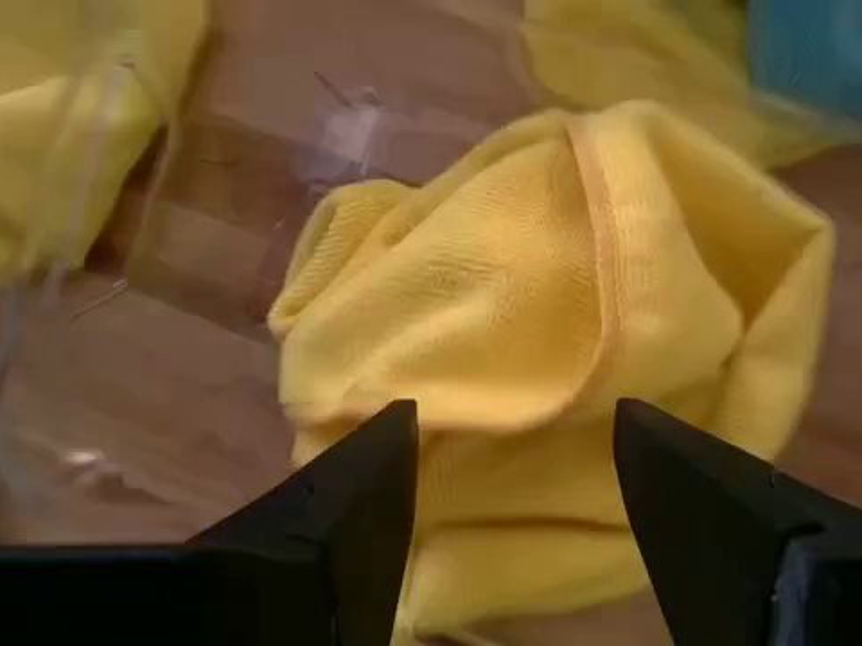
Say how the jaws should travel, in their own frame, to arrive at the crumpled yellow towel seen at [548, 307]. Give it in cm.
1.0 centimetres right / 0.7 centimetres up / 4.7 centimetres forward.
